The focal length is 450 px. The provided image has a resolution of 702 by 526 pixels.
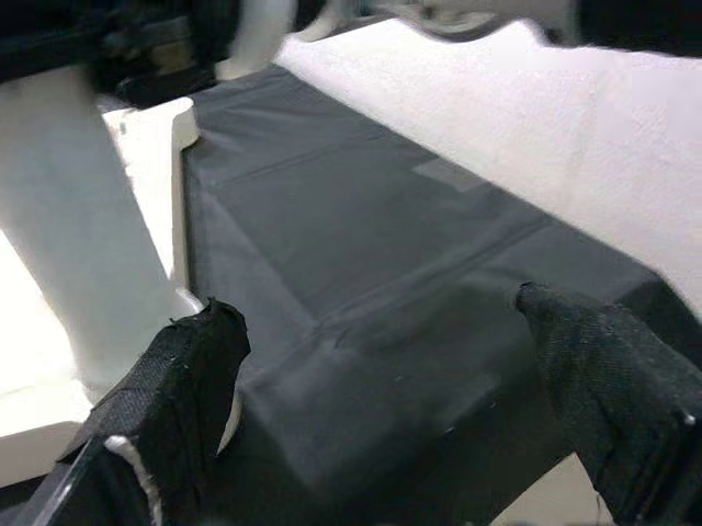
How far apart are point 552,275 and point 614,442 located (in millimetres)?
264

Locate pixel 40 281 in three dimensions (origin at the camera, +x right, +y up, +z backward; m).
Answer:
(-0.098, -0.005, -0.137)

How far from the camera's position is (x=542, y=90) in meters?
0.41

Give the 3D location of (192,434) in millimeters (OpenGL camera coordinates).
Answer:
(-27, -28, -74)

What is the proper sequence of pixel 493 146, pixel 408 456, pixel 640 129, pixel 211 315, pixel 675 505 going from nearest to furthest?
1. pixel 675 505
2. pixel 211 315
3. pixel 408 456
4. pixel 640 129
5. pixel 493 146

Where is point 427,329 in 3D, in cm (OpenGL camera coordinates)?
(4.2, -3.7, -26.0)

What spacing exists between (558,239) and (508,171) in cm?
14.2

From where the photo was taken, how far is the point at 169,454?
0.07 metres

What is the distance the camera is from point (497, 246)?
340 millimetres

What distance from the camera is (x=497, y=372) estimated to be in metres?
0.24

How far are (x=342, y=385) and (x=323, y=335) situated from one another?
0.119 ft

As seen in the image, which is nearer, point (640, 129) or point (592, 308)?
point (592, 308)

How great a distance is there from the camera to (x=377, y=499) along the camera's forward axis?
0.20 m

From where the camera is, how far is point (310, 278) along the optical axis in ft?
0.97

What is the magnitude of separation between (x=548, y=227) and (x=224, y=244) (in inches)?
10.13

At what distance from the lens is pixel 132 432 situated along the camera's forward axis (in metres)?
0.06

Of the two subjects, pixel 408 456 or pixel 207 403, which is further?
pixel 408 456

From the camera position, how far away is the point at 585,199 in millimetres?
416

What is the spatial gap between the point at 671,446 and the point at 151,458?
73 millimetres

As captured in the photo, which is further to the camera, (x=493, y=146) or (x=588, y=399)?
(x=493, y=146)

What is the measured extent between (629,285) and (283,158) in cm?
32.9

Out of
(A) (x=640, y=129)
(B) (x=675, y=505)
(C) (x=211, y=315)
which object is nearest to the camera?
(B) (x=675, y=505)

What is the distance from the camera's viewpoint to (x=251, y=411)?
21.5 centimetres
